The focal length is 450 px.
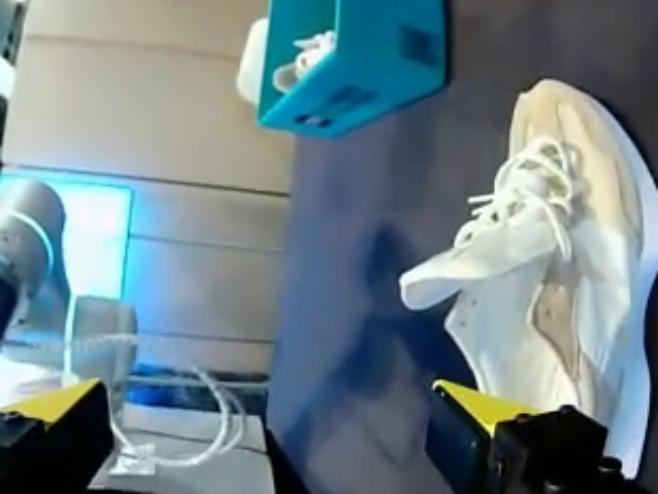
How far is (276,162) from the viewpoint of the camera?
6.995ft

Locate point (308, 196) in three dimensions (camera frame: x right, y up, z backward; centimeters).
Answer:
(-4.0, 10.3, -89.8)

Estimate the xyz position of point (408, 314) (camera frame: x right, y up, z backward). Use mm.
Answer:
(96, -81, -525)

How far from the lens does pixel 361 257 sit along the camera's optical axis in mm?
660

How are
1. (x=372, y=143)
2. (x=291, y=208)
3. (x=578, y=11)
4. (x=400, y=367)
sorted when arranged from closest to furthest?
1. (x=578, y=11)
2. (x=400, y=367)
3. (x=372, y=143)
4. (x=291, y=208)

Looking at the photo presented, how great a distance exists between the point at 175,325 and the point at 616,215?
2.04 meters

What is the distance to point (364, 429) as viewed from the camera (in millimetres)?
594

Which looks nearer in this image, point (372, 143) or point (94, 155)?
point (372, 143)

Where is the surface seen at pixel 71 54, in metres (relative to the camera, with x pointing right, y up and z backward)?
(-1.185, 0.907, -1.694)

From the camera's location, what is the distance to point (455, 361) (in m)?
0.43

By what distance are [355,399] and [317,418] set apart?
0.518 feet

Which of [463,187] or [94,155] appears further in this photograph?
[94,155]

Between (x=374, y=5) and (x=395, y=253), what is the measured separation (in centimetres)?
30.3

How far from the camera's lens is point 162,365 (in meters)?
2.02

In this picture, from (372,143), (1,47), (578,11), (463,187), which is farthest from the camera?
(1,47)

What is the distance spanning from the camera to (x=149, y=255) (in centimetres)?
192.9

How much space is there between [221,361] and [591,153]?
2107 mm

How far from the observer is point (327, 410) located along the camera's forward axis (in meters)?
0.71

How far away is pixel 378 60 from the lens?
1.456 ft

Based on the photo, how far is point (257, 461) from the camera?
0.91 metres

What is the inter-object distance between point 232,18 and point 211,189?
2.839 ft

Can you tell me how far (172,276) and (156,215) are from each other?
0.976ft

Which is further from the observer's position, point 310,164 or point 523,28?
point 310,164
